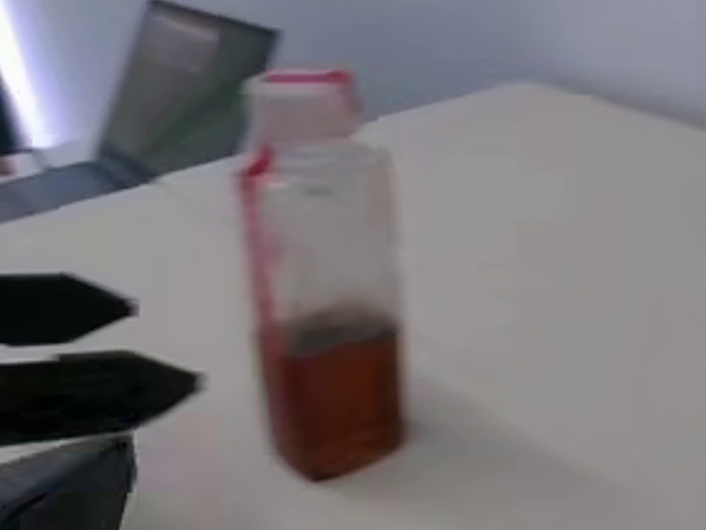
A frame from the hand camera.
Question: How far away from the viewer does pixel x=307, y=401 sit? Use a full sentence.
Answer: Along the camera's viewing axis, pixel x=307, y=401 is 38.9 centimeters out.

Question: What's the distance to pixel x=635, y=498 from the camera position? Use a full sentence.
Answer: Relative to the camera, pixel x=635, y=498 sits at a depth of 37.8 centimeters.

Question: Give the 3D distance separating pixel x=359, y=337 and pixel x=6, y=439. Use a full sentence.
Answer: The estimated distance from pixel x=6, y=439 to pixel x=359, y=337 is 13.9 centimeters.

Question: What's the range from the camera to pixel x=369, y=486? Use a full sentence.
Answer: Seen from the camera, pixel x=369, y=486 lies at a depth of 40.0 centimeters.

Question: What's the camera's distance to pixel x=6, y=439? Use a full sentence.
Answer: From the viewpoint of this photo, pixel x=6, y=439 is 32.6 centimeters away.

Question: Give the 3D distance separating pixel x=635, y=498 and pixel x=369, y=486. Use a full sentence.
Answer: The actual distance between pixel x=635, y=498 and pixel x=369, y=486 is close to 10.8 centimeters.

